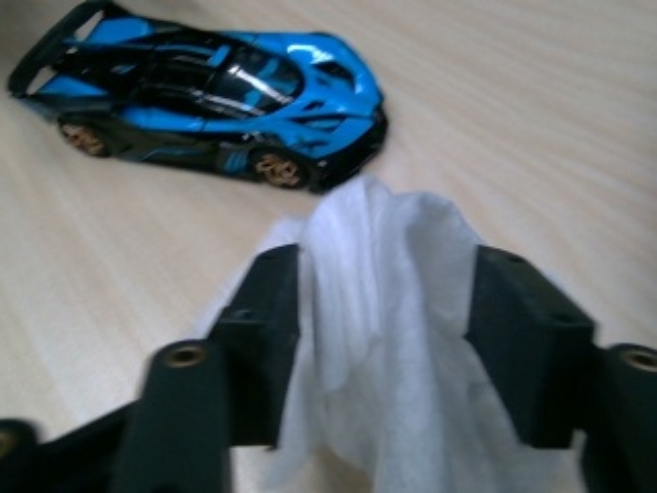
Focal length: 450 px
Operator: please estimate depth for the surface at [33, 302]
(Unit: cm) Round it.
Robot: 16 cm.
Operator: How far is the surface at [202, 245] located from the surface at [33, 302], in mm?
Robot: 63 mm.
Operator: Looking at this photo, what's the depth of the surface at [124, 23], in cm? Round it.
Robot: 20 cm.
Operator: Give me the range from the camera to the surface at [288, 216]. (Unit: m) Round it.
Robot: 0.17 m.
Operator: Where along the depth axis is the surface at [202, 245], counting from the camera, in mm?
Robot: 168 mm.
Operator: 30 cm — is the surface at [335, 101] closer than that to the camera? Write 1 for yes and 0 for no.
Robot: 1
